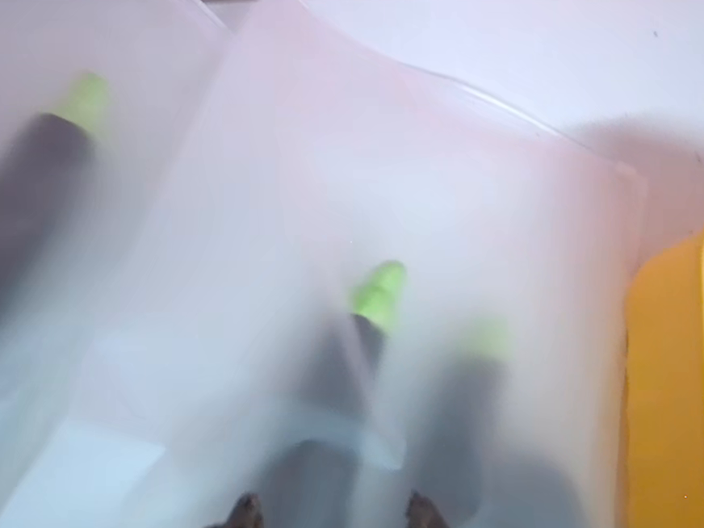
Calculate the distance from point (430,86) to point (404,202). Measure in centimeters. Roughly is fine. Around 7 cm.
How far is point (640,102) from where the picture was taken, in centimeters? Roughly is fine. About 35 cm.
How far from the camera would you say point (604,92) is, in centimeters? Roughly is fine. Maybe 34 cm.
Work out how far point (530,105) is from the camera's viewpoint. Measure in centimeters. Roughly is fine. 32 cm from the camera.
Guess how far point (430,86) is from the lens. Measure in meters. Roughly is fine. Somewhere near 0.31 m.
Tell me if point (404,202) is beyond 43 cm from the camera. No.
